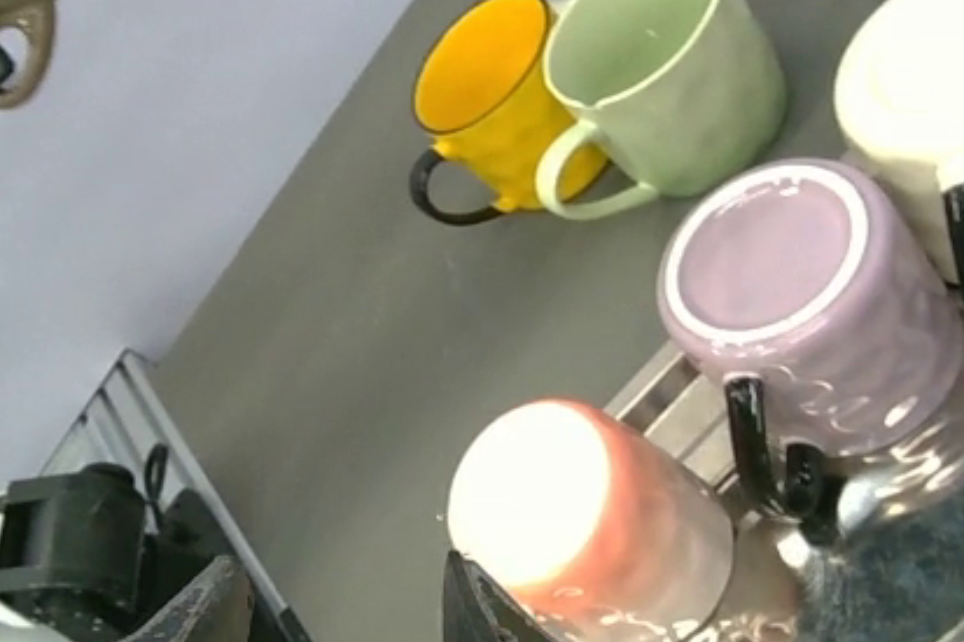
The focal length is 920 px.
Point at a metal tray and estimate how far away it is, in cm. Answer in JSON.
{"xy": [953, 633], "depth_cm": 31.3}
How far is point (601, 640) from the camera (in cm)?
36.5
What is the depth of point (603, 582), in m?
0.330
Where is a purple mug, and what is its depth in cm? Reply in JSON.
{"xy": [801, 295], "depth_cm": 30.3}
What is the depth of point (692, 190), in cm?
44.6
